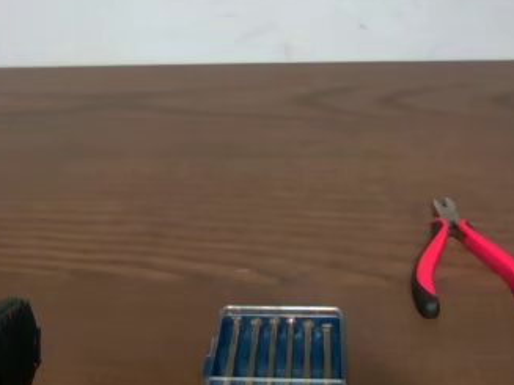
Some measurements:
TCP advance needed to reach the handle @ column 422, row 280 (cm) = 16.9
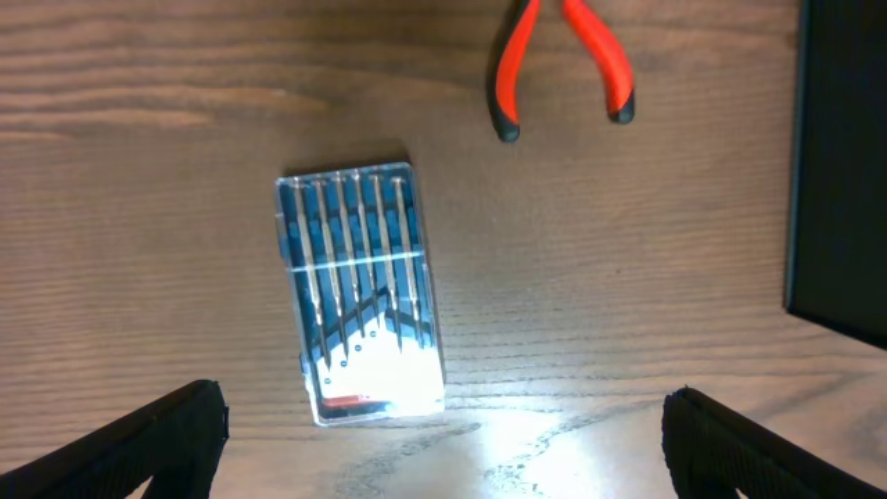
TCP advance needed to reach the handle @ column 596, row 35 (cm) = 17.4
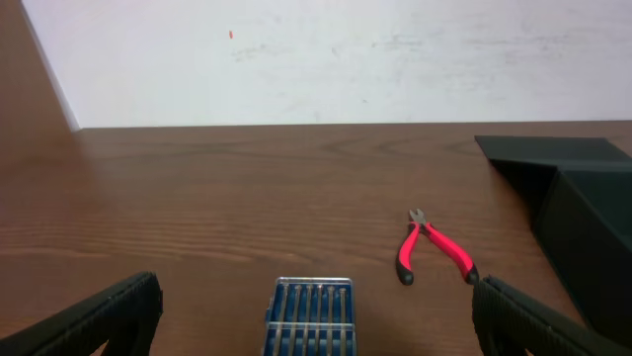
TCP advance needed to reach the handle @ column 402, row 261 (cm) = 16.8
